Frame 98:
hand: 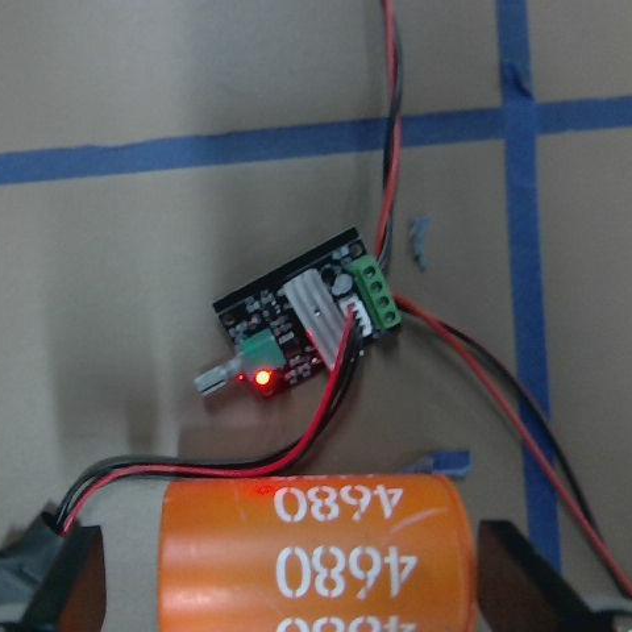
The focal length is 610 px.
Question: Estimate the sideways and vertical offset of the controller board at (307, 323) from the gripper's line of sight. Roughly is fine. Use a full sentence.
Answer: The end effector points straight at the controller board at (307, 323) after shifting 0 inches right and 2 inches up.

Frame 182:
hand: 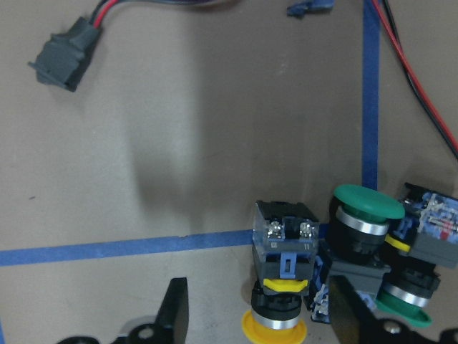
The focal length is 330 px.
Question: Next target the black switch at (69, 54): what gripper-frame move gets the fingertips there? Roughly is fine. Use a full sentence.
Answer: Seen from the gripper's frame, the fingertips reach the black switch at (69, 54) by moving 4 inches left, 5 inches up and 1 inch forward.

